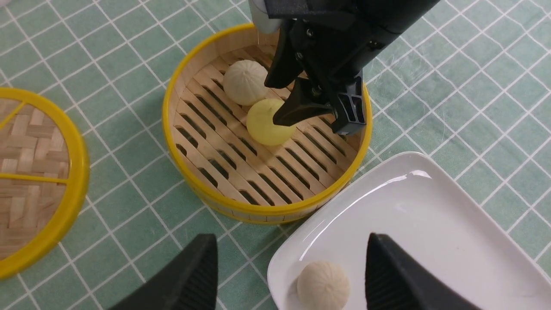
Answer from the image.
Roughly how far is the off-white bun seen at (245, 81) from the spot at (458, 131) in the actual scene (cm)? 27.1
